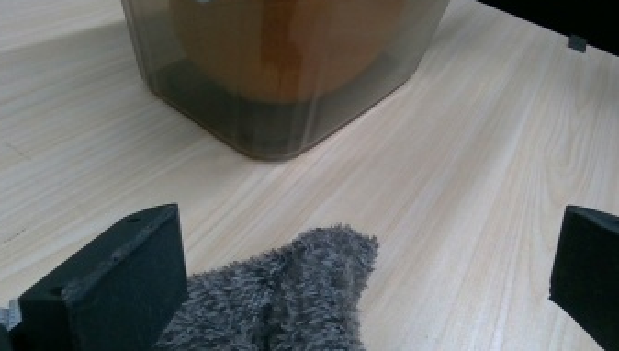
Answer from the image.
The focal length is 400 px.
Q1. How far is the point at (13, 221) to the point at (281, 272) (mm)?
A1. Around 122 millimeters

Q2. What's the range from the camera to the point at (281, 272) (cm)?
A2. Around 16.2 centimeters

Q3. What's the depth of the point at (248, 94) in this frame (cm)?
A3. Around 20.5 centimeters

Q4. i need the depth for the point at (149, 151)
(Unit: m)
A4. Around 0.226 meters

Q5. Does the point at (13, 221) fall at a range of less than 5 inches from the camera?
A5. No

